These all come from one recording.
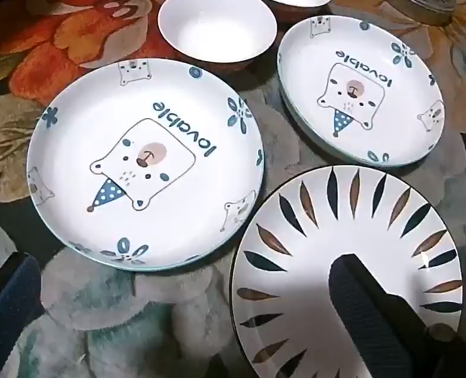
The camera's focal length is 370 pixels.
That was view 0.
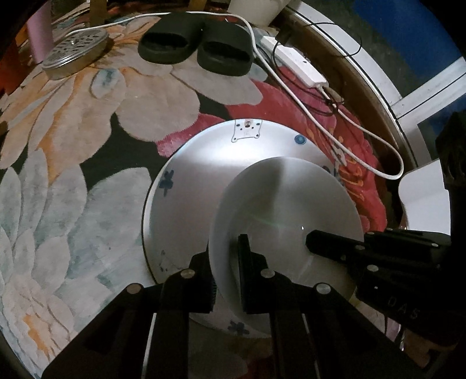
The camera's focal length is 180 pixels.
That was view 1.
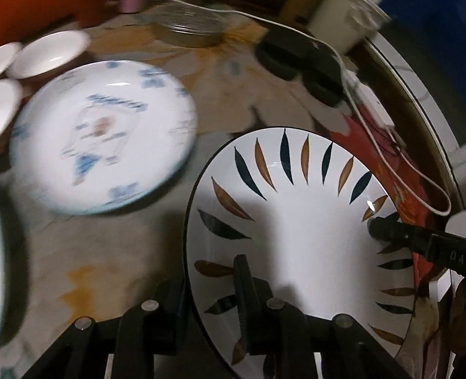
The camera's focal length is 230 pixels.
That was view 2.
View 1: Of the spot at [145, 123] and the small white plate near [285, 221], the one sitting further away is the spot at [145, 123].
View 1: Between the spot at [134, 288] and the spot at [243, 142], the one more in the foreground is the spot at [134, 288].
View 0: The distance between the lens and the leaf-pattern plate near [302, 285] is 10.9 inches.
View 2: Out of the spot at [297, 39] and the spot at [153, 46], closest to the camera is the spot at [153, 46].
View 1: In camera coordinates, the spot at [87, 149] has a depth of 5.7 inches.
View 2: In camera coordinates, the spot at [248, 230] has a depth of 5.5 inches.
